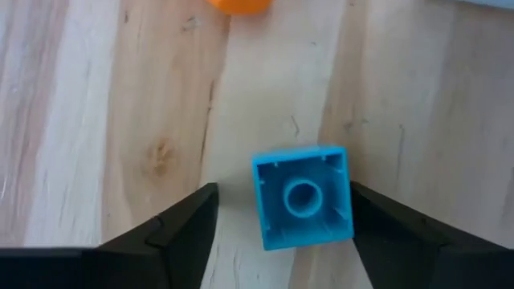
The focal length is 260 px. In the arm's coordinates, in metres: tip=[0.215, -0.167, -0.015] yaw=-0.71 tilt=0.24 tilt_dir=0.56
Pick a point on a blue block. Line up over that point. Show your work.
Blue block: pixel (300, 175)
Going straight down, the gripper lands at: (283, 192)
Gap right in the picture: about 0.003 m
Gap up in the picture: about 0.010 m
Picture right, in the arm's axes = (cos(yaw), sin(yaw)) = (cos(-0.71), sin(-0.71)) = (0.758, -0.652)
Picture up, in the arm's axes = (-sin(yaw), cos(yaw)) = (0.652, 0.758)
Move = gap right * picture right + gap up * picture up = 0.003 * (0.758, -0.652) + 0.010 * (0.652, 0.758) = (0.009, 0.006) m
Goal = tip + move = (0.215, -0.167) + (0.009, 0.006) = (0.224, -0.161) m
Length of the move = sqrt(0.009^2 + 0.006^2) = 0.011 m
Lined up to begin with (within 0.02 m)? 0.011 < 0.02, so yes
